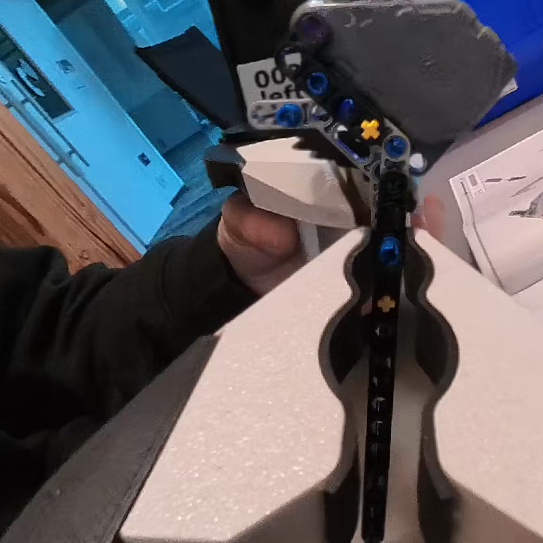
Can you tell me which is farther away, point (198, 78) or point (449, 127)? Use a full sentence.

Seen from the camera, of point (198, 78) and point (449, 127) the further one is point (198, 78).

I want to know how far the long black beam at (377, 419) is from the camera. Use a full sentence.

The long black beam at (377, 419) sits 5.3 in from the camera.

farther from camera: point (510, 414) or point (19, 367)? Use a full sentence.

Between point (510, 414) and point (19, 367), the one lying at greater depth is point (19, 367).

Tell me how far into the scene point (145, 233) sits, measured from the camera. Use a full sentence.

The distance between the lens and point (145, 233) is 195.3 in.

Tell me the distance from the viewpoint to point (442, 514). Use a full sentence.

Along the camera's viewing axis, point (442, 514) is 2.7 in out.

